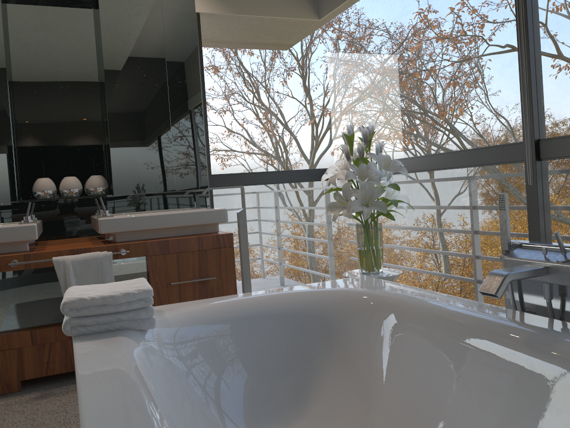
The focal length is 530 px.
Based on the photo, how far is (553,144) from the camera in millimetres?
2218

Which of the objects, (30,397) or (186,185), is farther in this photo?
(186,185)

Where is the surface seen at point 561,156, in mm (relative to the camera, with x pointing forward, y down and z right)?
(2186, -237, 1141)

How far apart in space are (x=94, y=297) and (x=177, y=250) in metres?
1.27

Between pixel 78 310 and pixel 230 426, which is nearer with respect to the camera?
pixel 78 310

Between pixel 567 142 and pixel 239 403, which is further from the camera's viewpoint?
pixel 567 142

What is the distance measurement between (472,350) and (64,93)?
9.65ft

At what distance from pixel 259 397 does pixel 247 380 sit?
0.26 feet

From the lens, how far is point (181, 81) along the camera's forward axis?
3493mm

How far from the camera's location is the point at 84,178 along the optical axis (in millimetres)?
3470

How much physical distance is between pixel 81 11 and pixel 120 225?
1.53m

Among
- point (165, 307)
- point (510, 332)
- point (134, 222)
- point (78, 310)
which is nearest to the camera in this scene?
point (510, 332)

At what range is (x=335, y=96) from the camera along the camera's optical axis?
919 inches

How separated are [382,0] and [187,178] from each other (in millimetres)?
3423

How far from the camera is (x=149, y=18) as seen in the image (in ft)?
11.1

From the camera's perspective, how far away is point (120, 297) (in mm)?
1787

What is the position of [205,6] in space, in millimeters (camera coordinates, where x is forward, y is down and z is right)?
(3551, -1405, -542)

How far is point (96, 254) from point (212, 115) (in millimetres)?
3527

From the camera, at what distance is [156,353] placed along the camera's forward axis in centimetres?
182

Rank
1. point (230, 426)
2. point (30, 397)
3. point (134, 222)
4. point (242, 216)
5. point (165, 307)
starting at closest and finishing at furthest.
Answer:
point (230, 426), point (165, 307), point (30, 397), point (134, 222), point (242, 216)

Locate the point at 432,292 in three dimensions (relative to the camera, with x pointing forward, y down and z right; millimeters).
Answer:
(2068, 304, 574)

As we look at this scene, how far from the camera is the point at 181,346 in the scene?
1.94 m

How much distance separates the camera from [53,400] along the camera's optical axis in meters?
2.58
